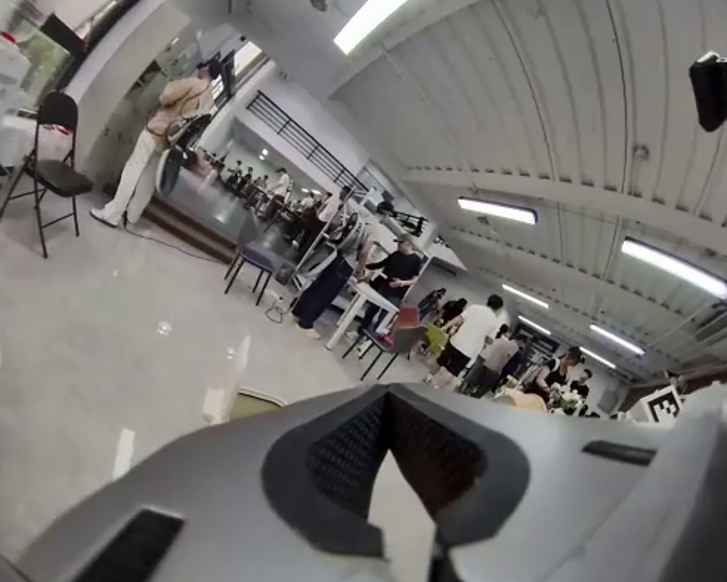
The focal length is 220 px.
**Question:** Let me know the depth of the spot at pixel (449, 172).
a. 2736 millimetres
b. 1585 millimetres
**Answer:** a.

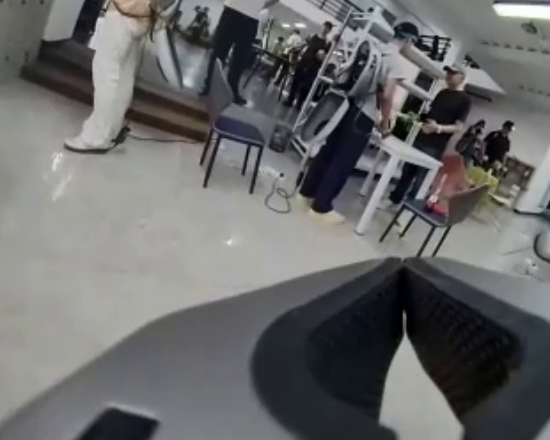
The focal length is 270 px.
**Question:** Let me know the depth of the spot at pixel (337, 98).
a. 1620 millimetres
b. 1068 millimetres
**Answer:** a.

